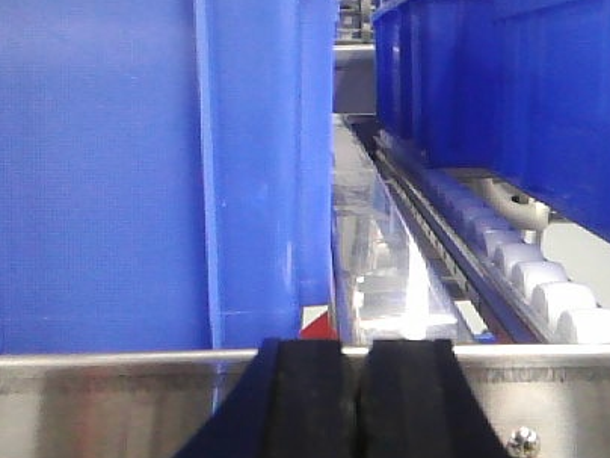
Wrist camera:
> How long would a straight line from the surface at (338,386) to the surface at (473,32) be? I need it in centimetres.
62.5
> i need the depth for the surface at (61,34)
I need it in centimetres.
20.4
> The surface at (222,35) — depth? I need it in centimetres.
20.9
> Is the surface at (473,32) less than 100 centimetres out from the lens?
yes
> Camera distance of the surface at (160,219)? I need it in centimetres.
22.2
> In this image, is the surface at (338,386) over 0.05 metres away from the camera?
yes
